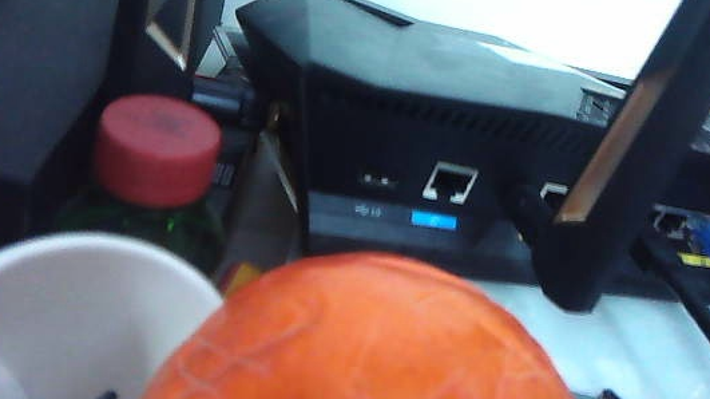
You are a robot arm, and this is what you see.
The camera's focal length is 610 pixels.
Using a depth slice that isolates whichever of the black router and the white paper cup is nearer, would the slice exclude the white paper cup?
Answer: no
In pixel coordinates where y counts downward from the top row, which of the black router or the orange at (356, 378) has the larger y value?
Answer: the orange
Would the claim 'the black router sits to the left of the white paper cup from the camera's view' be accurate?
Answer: no
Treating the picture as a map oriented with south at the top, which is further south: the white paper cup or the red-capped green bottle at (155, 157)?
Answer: the red-capped green bottle
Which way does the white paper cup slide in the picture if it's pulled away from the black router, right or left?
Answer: left
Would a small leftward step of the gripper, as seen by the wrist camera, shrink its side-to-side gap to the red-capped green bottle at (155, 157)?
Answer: yes
